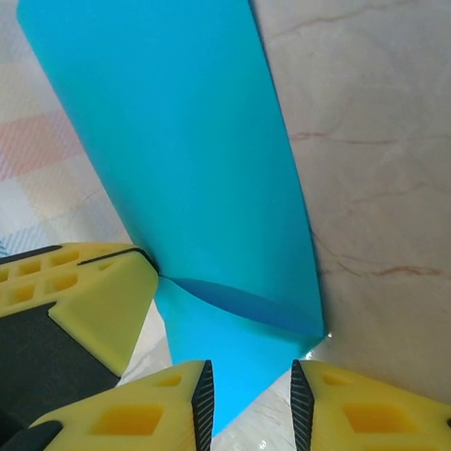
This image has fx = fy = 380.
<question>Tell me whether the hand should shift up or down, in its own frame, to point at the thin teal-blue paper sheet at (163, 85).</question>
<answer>up</answer>
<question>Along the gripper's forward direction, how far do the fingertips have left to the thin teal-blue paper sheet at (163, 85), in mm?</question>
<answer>28 millimetres</answer>
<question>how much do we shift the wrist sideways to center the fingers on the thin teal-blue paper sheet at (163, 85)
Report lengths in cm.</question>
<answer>left: 2.1 centimetres</answer>
